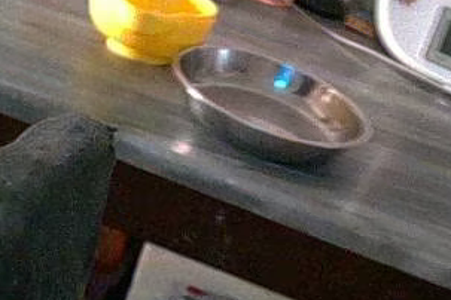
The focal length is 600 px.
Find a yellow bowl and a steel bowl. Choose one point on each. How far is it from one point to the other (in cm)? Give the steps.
Yellow bowl: pixel (152, 17), depth ≈ 44.7 cm
Steel bowl: pixel (271, 109), depth ≈ 48.0 cm
Offset across the image ≈ 11.3 cm
Depth offset = 48.0 − 44.7 = 3.3 cm
Straight-line distance = √(offset across the image² + depth offset²) = √(11.3² + 3.3²) = 11.8 cm
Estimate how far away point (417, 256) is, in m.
0.377
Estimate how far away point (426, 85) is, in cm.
74.5
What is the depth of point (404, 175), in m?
0.467
